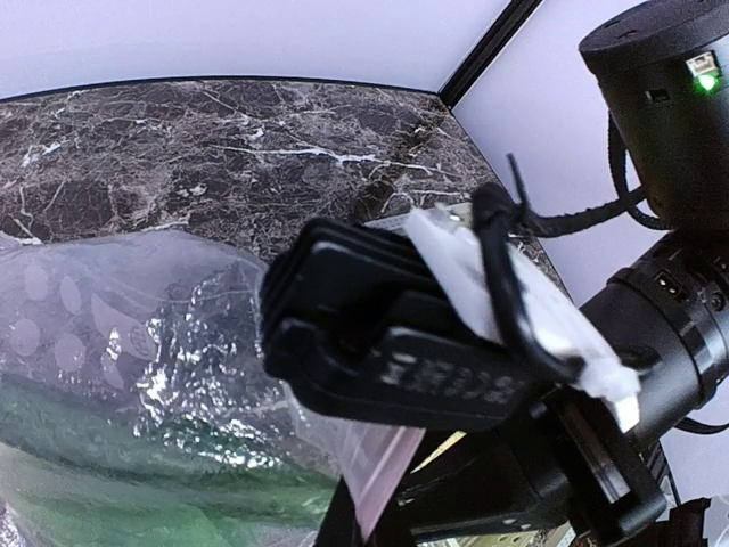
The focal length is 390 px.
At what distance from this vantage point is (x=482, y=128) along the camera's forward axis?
648mm

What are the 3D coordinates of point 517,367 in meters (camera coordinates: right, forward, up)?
(0.028, 0.062, -0.016)

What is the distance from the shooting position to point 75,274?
0.243 meters

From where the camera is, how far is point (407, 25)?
0.494 metres

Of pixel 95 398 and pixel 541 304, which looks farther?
pixel 95 398

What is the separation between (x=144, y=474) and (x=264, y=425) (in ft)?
0.304

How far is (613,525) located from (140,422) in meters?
0.259

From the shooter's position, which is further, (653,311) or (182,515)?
(182,515)

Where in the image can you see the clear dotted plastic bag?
[103,342]

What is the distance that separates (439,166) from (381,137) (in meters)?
0.091

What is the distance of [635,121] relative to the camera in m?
0.081

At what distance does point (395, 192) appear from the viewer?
44.8cm

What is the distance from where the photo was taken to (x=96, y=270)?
0.250 m

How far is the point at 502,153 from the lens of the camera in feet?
2.055

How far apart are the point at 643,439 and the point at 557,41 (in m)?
0.636

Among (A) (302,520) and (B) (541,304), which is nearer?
(B) (541,304)

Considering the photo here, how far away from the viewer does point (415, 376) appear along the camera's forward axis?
0.190 ft

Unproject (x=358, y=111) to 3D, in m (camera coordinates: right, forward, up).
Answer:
(0.005, 0.499, 0.221)
